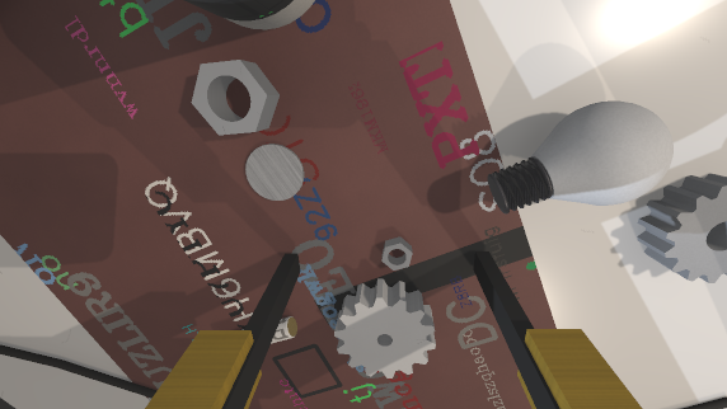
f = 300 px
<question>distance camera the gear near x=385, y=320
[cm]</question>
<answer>Looks like 14 centimetres.</answer>
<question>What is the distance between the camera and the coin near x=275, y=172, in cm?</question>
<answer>It's roughly 13 centimetres from the lens.</answer>
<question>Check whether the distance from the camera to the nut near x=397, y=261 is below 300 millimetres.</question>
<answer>yes</answer>
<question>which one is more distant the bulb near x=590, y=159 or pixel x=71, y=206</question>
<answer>Pixel x=71, y=206, I'd say.</answer>
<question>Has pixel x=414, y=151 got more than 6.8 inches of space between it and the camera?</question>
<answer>no</answer>
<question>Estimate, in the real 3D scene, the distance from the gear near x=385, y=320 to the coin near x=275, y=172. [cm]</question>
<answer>It's about 8 centimetres.</answer>
